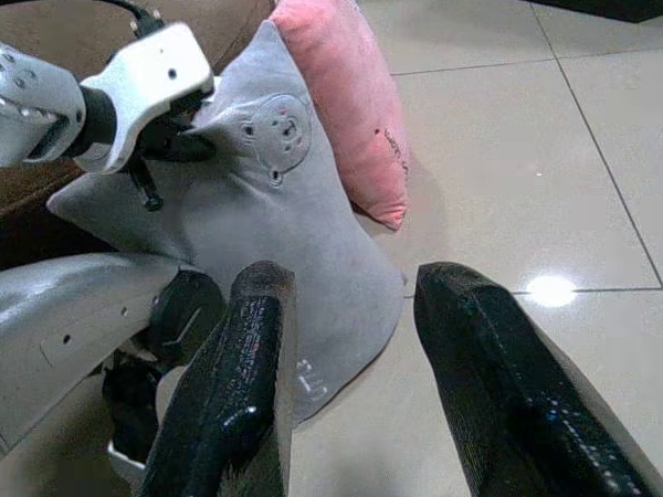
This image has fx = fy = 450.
Comparing point x=87, y=305 with the grey pillow at x=291, y=228, the object at greater depth is the grey pillow at x=291, y=228.
The camera's distance to point x=275, y=90 comes out to 41 cm.
For point x=463, y=20 versus point x=255, y=73, the deeper object is point x=463, y=20.
